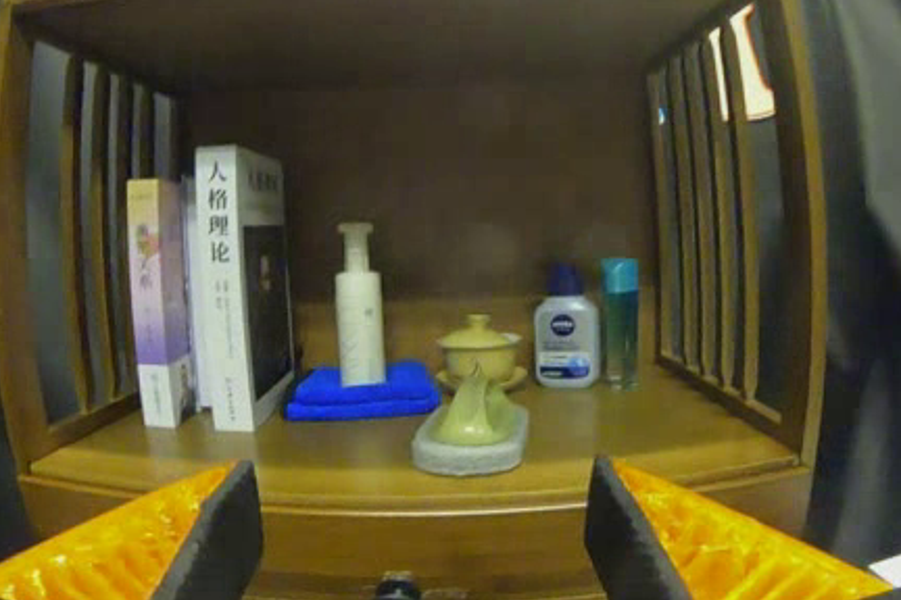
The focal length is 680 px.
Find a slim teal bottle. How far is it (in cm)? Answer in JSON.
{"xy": [616, 265], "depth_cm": 61.4}
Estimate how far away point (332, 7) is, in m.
0.48
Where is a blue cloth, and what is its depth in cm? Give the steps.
Position in the image: (401, 396)
Opposite edges: (293, 396), (437, 386)
Span in pixels = √((437 - 293)² + (396 - 386)²) = 144 px
True span ≈ 12.5 cm
Depth = focal length · true span / span in pixels = 680 · 12.5 / 144 = 59.0 cm
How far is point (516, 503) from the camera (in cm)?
37.2
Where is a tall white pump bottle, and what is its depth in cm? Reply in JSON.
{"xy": [355, 286], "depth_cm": 62.8}
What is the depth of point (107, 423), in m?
0.50
